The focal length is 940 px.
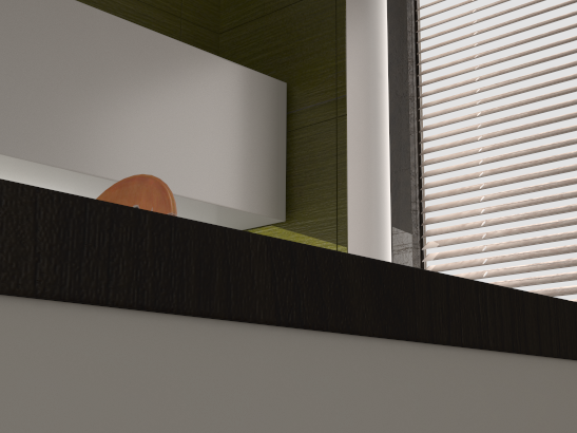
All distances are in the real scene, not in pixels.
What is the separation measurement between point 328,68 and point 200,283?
7.54 feet

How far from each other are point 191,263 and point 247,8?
2650 millimetres

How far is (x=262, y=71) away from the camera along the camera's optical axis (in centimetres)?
297

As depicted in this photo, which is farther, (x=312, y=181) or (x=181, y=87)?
(x=312, y=181)

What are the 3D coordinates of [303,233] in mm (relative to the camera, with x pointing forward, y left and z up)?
(2724, -44, -51)

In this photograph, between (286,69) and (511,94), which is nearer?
(511,94)

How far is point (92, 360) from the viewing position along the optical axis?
0.47 meters

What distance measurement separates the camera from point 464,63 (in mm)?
11849

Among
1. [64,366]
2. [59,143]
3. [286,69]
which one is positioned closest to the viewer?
[64,366]

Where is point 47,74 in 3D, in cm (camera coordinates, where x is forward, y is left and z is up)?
(225, 56, 33)

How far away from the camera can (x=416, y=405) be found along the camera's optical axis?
657 mm

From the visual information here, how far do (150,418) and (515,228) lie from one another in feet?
6.84

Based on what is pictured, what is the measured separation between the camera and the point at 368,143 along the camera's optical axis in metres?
2.74

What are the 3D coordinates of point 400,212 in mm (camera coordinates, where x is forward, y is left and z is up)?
(2686, -323, 11)

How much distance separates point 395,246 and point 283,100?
1.85 feet

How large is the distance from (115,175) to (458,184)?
31.1 feet

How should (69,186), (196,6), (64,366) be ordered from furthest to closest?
(196,6) > (69,186) > (64,366)

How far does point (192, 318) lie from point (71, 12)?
1946 millimetres

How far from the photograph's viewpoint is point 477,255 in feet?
37.0

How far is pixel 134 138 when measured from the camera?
94.7 inches

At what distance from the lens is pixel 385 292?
0.64 meters

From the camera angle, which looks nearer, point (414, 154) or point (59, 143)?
point (59, 143)

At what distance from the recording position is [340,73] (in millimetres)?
2728
